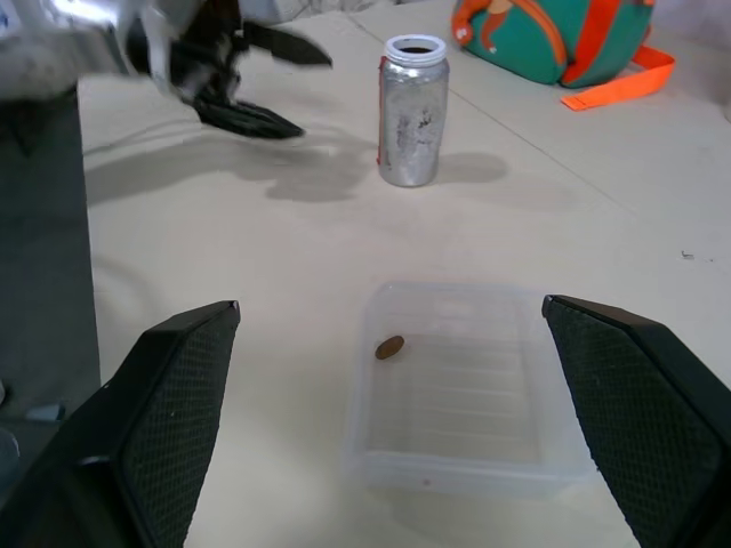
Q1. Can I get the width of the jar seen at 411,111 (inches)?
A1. My estimate is 2.0 in.

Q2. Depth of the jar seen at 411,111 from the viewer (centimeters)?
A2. 33.3 cm or so.

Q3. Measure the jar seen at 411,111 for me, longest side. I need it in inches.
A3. It's about 4.4 in long.

